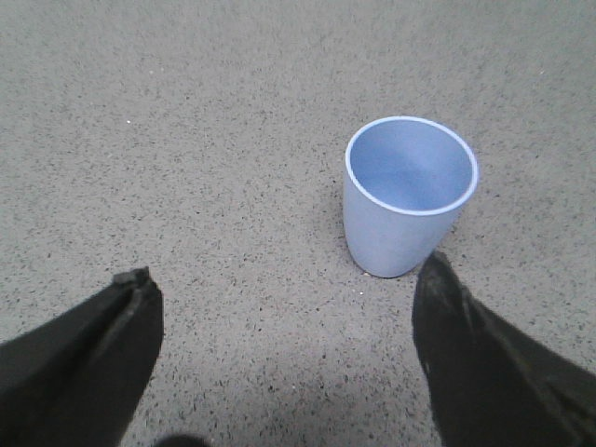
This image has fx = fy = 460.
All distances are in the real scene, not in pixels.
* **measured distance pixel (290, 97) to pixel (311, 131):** 5.3cm
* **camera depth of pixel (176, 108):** 45.8cm
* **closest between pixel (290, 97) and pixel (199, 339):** pixel (199, 339)
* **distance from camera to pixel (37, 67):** 49.5cm
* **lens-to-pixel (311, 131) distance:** 43.8cm
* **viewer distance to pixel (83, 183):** 40.0cm
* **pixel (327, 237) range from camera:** 36.7cm
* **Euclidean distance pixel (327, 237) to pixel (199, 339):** 12.4cm
